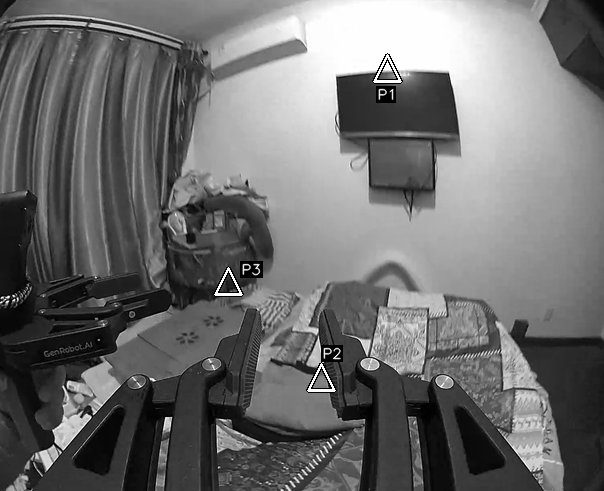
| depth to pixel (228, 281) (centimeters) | 160 |
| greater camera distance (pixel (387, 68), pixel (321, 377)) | pixel (387, 68) |
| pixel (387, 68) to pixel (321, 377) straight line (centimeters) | 170 |
